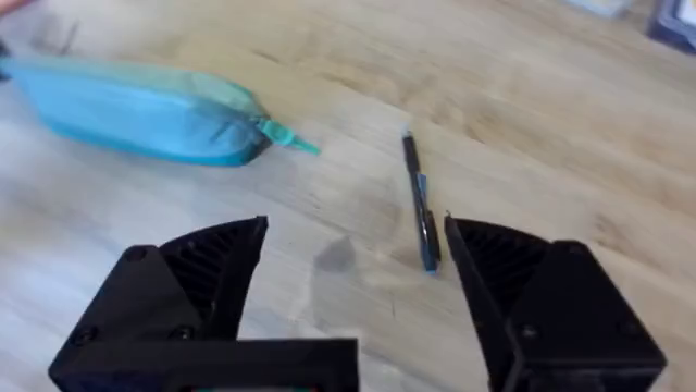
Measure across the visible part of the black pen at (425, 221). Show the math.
Physical span ≈ 13.4 cm
Edges: (410, 133), (434, 273)
Apparent span = √((434 - 410)² + (273 - 133)²) = 142 px
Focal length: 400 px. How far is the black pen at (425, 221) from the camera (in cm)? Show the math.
Distance = focal length · physical span / apparent span = 400 · 13.4 / 142 = 37.7 cm
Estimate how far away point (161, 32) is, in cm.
42.8
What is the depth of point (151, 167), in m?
0.41
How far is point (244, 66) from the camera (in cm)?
41.6
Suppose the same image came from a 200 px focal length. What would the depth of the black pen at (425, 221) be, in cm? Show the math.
Distance = focal length · physical span / apparent span = 200 · 13.4 / 142 = 18.9 cm
